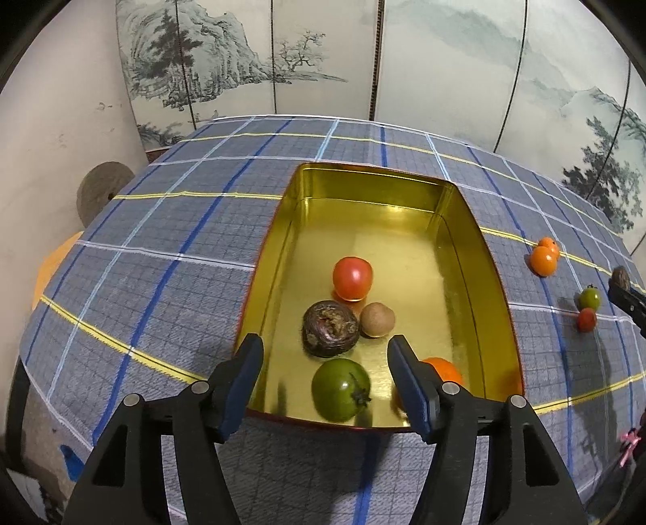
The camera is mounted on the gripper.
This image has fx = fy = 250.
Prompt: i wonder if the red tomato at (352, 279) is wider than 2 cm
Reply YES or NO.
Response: YES

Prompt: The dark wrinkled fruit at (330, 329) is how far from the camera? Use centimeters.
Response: around 15.6 cm

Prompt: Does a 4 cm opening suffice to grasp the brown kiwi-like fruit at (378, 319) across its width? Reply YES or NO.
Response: YES

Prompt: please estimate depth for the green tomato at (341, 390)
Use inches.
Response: around 4.8 in

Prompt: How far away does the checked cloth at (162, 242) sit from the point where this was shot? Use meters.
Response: around 0.237 m

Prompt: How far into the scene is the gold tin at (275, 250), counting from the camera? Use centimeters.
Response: around 19.7 cm

